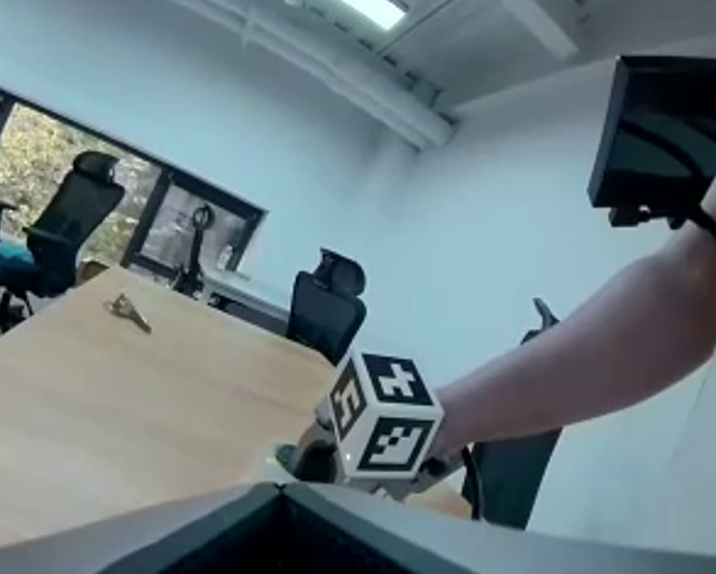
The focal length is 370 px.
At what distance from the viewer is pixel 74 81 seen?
2.087 m

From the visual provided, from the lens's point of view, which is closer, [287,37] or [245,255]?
[287,37]

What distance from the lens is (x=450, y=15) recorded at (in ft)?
6.921

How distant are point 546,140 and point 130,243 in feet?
9.659

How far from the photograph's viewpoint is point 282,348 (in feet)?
3.575

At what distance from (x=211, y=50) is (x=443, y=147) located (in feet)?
6.378

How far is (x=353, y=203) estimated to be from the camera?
3.150m

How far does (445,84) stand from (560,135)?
139.4 cm

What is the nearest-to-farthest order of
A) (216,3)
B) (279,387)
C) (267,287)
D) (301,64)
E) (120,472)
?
1. (120,472)
2. (279,387)
3. (216,3)
4. (301,64)
5. (267,287)

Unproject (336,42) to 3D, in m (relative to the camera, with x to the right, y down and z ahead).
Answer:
(-0.095, -1.915, 2.620)

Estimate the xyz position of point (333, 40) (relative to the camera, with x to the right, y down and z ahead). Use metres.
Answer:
(-0.112, -1.931, 2.607)

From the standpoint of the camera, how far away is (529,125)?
1972 millimetres

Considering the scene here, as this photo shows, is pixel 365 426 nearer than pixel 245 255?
Yes

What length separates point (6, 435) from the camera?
19.8 centimetres

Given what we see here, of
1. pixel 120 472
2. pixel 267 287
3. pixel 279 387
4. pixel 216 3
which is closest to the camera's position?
pixel 120 472

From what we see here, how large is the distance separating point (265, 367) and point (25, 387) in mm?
558

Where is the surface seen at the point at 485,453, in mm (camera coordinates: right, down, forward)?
(271, 337, 736)

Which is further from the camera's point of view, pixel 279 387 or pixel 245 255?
pixel 245 255

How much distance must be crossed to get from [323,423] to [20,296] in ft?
5.884

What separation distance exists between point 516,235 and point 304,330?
44.71 inches

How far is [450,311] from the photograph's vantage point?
1982 mm

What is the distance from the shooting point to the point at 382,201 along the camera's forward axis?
2.891m

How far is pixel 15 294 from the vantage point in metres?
1.235
